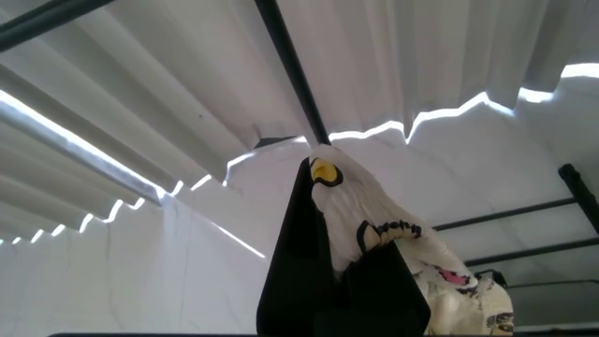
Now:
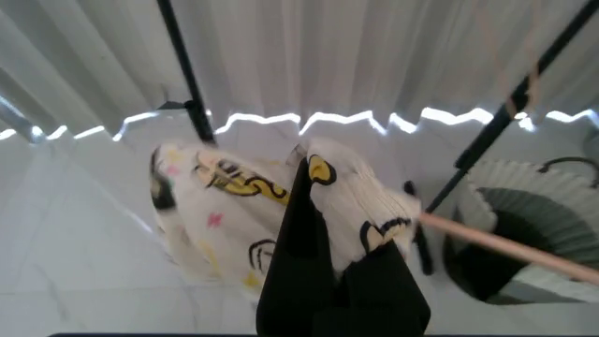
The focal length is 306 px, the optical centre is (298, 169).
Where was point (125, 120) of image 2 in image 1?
[228, 164]
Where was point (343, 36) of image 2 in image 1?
[444, 18]
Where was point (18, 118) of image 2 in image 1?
[145, 186]
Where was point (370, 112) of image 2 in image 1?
[484, 94]
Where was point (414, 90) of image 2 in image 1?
[544, 53]
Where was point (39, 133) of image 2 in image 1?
[163, 194]
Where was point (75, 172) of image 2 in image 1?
[198, 225]
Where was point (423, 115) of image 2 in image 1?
[562, 77]
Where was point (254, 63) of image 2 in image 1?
[343, 78]
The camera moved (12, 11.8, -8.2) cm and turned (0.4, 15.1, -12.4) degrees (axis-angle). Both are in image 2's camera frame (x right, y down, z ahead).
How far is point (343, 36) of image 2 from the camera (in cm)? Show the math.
In image 1: (444, 18)
Lens distortion: small
Without the rotation = (444, 18) rotated by (-0.4, -15.1, 12.4) degrees = (380, 58)
Disparity in x = 380 - 343 = 37 px
Pixels from centre = 380 - 298 = 82 px
Depth = (focal length * move right - pixels from centre * move ahead) / disparity = (306 * 12 - 82 * (-8.2)) / 37 = (3672 - (-672.4)) / 37 = 4344.4 / 37 = 117.4 cm
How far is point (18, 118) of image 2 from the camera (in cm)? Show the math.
In image 1: (145, 186)
Lens distortion: small
Without the rotation = (145, 186) rotated by (-0.4, -15.1, 12.4) degrees = (26, 142)
Disparity in y = 142 - 118 = 24 px
Pixels from centre = 142 - 169 = -27 px
Depth = (focal length * move down - pixels from centre * move ahead) / disparity = (306 * 11.8 - (-27) * (-8.2)) / 24 = (3610.8 - 221.4) / 24 = 3389.4 / 24 = 141.2 cm
